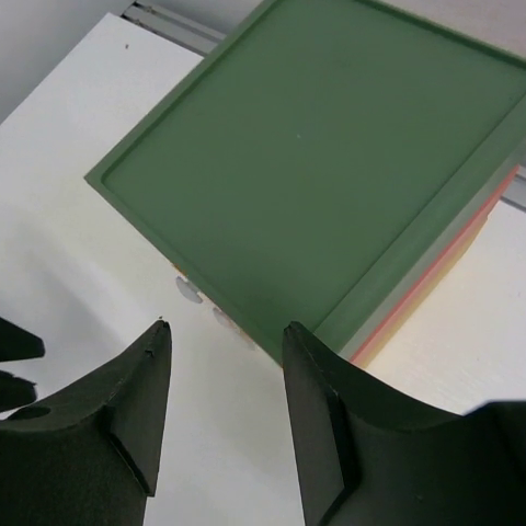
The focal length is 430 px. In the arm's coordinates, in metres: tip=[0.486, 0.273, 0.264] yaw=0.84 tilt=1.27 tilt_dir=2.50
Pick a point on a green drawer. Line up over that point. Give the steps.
Green drawer: at (312, 164)
Going straight down, the gripper lands at: (261, 362)
Gap right in the picture ≈ 0.033 m
Gap up in the picture ≈ 0.103 m
Picture right, in the arm's axes = (cos(yaw), sin(yaw)) = (cos(0.84), sin(0.84)) = (0.667, 0.745)
Picture up, in the arm's axes = (-sin(yaw), cos(yaw)) = (-0.745, 0.667)
Move = gap right × picture right + gap up × picture up = 0.033 × (0.667, 0.745) + 0.103 × (-0.745, 0.667) = (-0.055, 0.093) m
Goal = tip + move = (0.486, 0.273) + (-0.055, 0.093) = (0.431, 0.366) m
Length of the move = √((-0.055)² + 0.093²) = 0.108 m
Lined up to begin with (within 0.02 m)? 0.108 ≥ 0.02, so no
